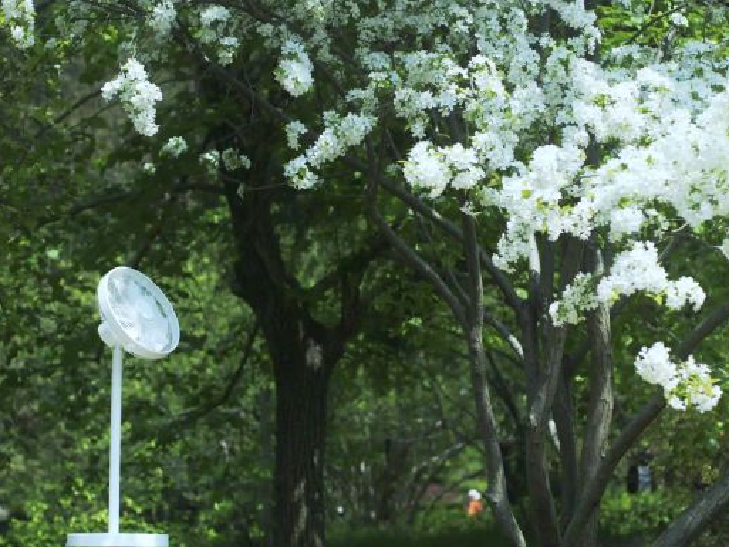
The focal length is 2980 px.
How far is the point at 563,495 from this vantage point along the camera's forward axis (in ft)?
57.6

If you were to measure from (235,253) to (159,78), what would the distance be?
303 centimetres

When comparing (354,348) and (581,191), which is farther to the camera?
(354,348)

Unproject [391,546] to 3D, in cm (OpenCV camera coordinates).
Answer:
(29, 288, 3142)

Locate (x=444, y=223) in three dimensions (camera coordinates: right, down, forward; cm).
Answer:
(46, -29, 1709)

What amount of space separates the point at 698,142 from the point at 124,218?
1239cm

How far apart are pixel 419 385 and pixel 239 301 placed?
3331mm

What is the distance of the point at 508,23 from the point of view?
15.8 metres

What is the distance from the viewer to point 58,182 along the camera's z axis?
23.5 meters

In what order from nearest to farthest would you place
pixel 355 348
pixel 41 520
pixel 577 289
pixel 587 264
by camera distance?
1. pixel 577 289
2. pixel 587 264
3. pixel 355 348
4. pixel 41 520

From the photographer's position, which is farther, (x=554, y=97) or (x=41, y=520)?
(x=41, y=520)

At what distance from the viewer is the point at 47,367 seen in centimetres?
2689

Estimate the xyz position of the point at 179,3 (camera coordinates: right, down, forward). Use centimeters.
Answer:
(-103, -151, 1667)

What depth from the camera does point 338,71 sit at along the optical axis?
1716 centimetres

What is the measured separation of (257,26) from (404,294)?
7.38 metres

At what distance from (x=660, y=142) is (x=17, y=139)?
11212 mm

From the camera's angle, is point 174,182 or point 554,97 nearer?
point 554,97

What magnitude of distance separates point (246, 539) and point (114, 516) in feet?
71.4

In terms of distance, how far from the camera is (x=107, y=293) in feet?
45.0

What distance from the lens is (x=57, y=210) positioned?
2395 centimetres

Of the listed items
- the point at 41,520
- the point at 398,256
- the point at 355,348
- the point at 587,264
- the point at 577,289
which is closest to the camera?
the point at 577,289

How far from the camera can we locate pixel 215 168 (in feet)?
63.6

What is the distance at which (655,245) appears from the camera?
1675 cm
